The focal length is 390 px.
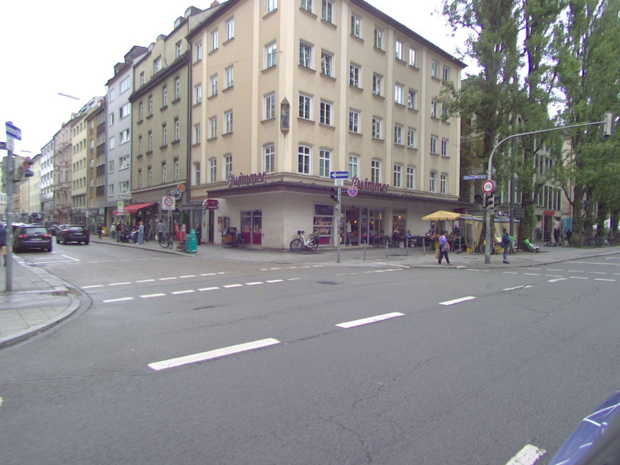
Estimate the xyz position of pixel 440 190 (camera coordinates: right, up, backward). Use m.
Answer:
(11.14, 3.44, -33.64)

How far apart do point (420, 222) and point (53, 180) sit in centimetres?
6915

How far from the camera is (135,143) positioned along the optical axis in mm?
39324

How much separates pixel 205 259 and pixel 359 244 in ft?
41.8

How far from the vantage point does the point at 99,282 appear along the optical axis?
10.1 metres

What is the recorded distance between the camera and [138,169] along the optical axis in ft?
127

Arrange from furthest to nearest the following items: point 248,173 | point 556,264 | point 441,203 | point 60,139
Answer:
point 60,139, point 441,203, point 248,173, point 556,264

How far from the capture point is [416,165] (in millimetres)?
31060

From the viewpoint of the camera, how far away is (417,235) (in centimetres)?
3105

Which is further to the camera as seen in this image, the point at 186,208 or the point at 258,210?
the point at 186,208

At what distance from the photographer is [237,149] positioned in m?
25.2

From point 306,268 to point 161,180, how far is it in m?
25.4

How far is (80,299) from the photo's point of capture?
791cm

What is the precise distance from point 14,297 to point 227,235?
16.7m

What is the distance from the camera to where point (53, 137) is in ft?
238

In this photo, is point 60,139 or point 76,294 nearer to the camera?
point 76,294

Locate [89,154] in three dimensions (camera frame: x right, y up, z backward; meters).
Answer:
(-31.29, 10.62, -52.86)

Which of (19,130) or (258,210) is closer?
(19,130)

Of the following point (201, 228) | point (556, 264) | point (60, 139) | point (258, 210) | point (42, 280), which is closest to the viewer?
point (42, 280)

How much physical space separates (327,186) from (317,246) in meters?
3.42

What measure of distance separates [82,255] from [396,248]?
1833cm

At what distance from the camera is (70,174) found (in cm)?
6300

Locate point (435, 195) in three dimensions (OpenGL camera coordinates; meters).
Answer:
(10.51, 2.97, -33.05)
